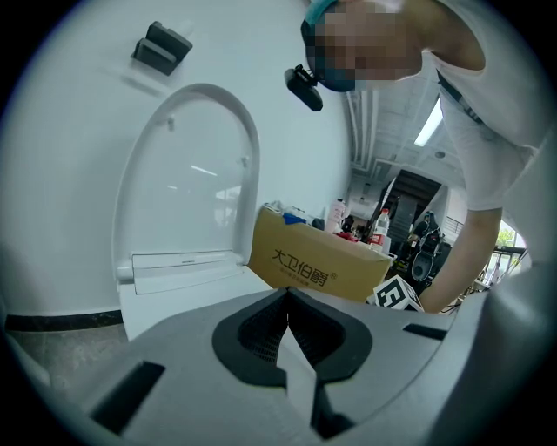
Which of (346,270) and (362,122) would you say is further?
(362,122)

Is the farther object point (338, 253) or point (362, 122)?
point (362, 122)

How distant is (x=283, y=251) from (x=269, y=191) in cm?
40.8

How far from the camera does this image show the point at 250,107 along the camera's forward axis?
51.2cm

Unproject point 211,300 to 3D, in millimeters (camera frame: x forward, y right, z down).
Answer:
(257, -164, 180)

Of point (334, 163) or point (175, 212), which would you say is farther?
point (334, 163)

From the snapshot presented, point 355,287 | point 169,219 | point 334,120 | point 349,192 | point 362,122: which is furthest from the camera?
point 349,192

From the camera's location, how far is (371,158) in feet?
8.740

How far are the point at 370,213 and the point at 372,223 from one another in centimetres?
36.9

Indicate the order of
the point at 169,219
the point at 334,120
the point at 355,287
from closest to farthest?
1. the point at 169,219
2. the point at 355,287
3. the point at 334,120

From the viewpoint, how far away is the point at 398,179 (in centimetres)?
278.6

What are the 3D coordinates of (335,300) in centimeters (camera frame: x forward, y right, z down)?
(8.2, 3.8, 5.5)

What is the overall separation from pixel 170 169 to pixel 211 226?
0.635 ft

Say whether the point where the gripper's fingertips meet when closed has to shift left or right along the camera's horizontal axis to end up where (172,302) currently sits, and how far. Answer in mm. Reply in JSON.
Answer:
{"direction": "left", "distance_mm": 230}

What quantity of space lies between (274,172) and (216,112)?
22.55 inches

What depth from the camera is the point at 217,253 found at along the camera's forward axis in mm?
385

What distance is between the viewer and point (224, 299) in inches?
11.04

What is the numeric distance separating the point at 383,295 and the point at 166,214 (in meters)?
0.494

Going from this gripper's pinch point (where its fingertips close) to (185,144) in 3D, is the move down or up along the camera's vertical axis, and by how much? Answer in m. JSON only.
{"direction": "up", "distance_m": 0.252}

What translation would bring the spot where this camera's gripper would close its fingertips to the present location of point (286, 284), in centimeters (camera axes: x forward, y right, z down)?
(61.2, 1.9, 30.2)

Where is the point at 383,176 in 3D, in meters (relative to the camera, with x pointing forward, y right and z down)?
(3.258, 3.041, -1.409)

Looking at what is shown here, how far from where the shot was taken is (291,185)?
1067mm

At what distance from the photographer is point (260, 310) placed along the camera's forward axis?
7.1cm

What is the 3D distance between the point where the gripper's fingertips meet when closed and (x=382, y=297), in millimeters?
209

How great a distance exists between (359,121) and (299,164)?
1.875 metres

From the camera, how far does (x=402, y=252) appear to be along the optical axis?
2388mm

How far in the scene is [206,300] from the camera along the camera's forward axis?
251mm
